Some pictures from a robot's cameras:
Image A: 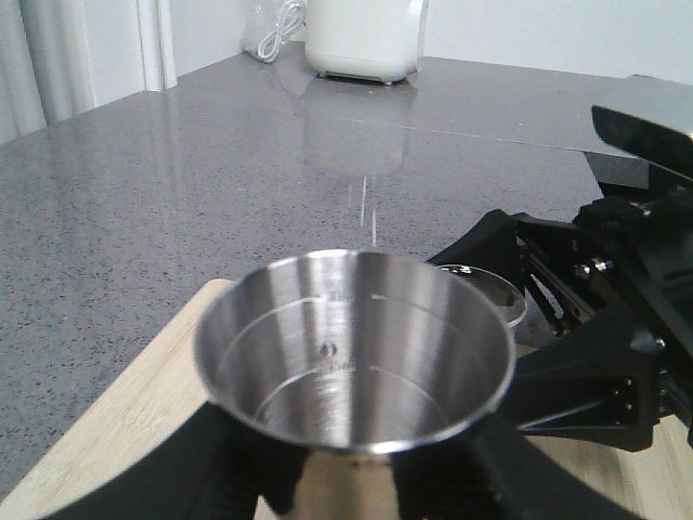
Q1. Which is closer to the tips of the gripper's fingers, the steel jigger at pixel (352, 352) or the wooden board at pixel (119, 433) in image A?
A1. steel jigger

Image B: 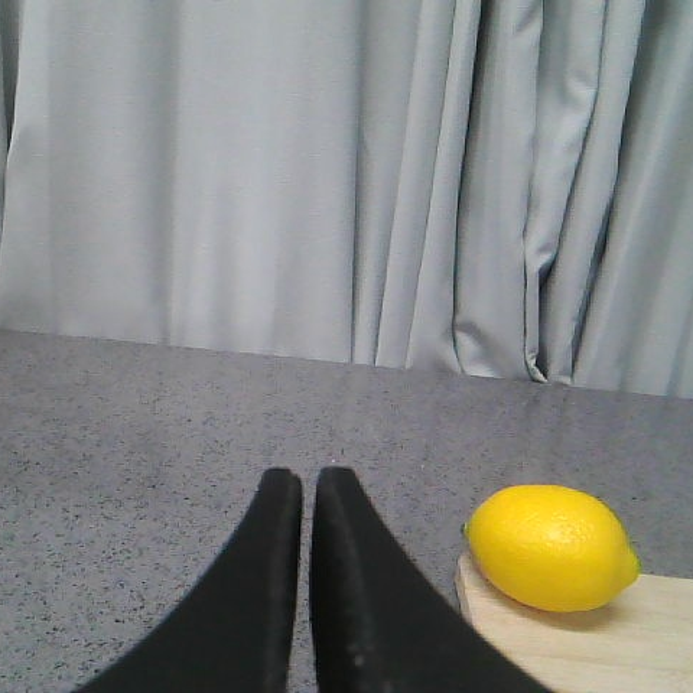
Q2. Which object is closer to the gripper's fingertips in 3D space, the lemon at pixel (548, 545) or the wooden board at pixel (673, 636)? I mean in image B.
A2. lemon

